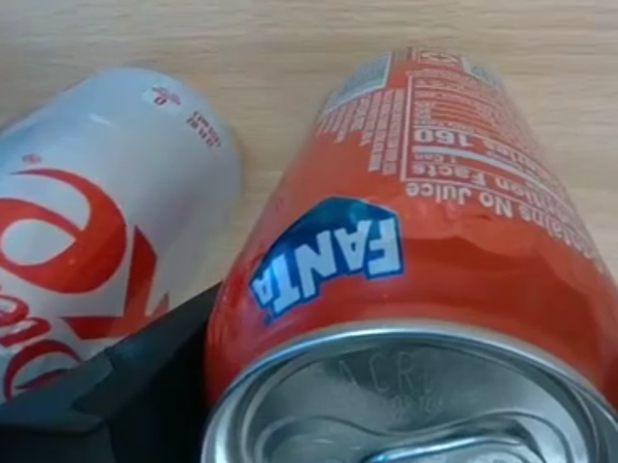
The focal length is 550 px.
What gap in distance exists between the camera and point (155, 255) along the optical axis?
0.420ft

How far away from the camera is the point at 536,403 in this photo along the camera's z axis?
0.06 meters

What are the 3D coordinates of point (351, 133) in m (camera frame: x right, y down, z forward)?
(0.008, -0.018, 0.098)

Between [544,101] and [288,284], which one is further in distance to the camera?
[544,101]

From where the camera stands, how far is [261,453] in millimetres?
74

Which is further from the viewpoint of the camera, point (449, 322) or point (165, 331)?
point (165, 331)

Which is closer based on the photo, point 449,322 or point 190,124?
point 449,322

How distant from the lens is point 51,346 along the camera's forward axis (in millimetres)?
99

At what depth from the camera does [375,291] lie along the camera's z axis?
0.06 metres

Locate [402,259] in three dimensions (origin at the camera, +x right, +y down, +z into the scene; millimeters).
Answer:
(11, 3, 64)

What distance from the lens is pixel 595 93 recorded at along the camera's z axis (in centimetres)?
15.4

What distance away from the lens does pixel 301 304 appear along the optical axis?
6.7 centimetres

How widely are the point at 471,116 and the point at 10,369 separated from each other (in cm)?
9.0

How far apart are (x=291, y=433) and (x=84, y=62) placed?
0.509 feet

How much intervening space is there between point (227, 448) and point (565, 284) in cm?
4.8

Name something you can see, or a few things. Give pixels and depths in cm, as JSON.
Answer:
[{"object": "silver Diet Coke can", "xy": [19, 267], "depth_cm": 10.0}, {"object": "orange Fanta can", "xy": [429, 267], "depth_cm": 6.3}]

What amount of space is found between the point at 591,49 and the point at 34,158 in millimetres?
147

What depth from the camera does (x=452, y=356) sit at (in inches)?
2.40
